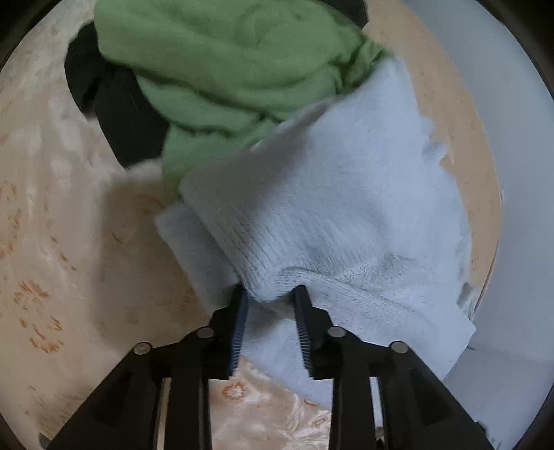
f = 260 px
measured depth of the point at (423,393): 5.0 cm
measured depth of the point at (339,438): 4.0 cm
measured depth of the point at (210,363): 6.5 cm
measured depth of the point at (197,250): 10.7 cm
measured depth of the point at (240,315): 8.8 cm
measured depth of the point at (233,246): 10.0 cm
